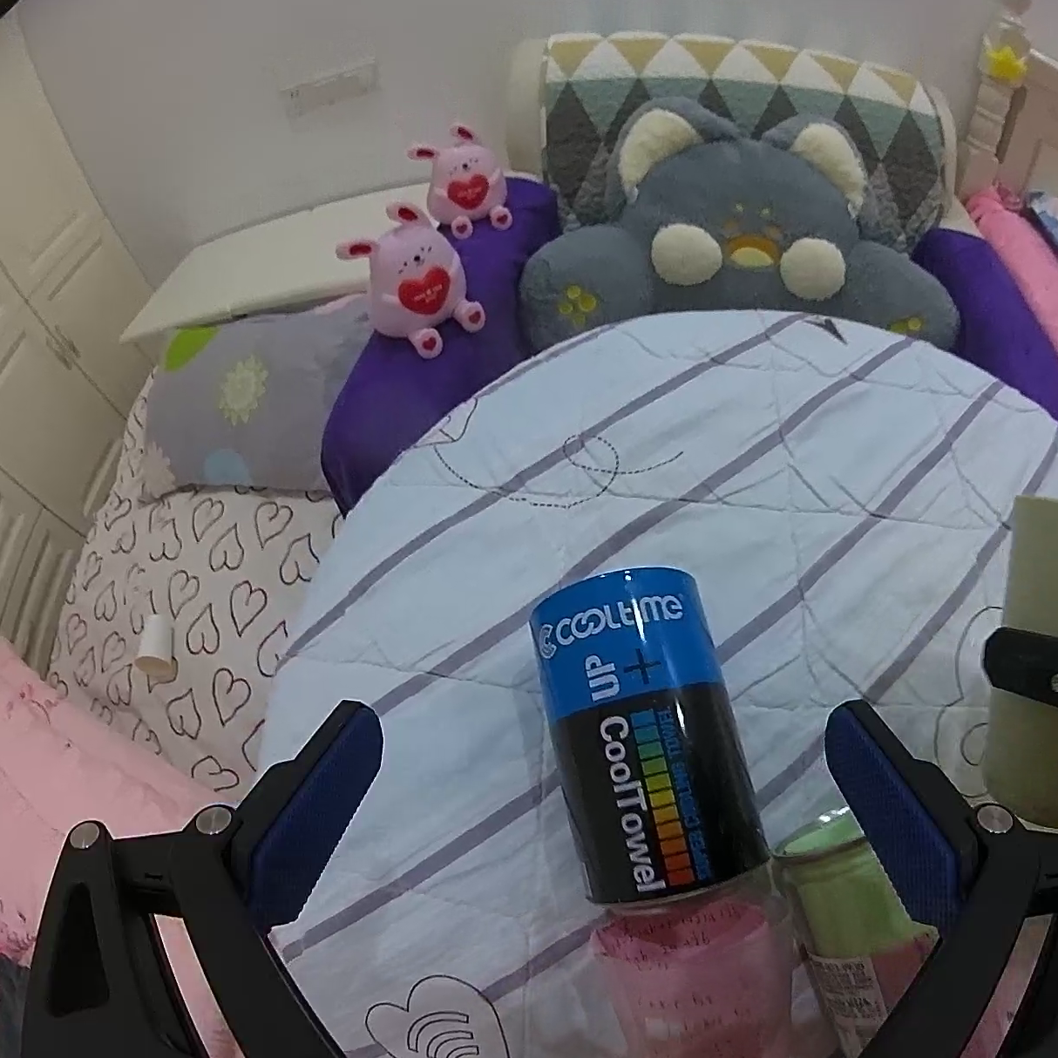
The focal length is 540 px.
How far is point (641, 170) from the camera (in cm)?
61.4
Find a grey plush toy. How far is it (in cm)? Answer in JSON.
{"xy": [721, 219], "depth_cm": 61.0}
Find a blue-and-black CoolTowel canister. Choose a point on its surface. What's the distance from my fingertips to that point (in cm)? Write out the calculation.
Where the fingertips would meet: pixel (598, 691), depth ≈ 13.1 cm
Blue-and-black CoolTowel canister: pixel (653, 769), depth ≈ 14.7 cm
Forward = object depth - fingertip depth = 14.7 - 13.1 = 1.6 cm
Right of the fingertips ≈ 1.6 cm
Down from the fingertips ≈ 2.9 cm
Straight-line distance = √(forward² + right² + down²) = √(1.6² + 1.6² + 2.9²) = 3.7 cm
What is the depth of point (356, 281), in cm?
78.3
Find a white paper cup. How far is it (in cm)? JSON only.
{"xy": [154, 660], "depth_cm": 64.6}
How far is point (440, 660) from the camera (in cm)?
22.7
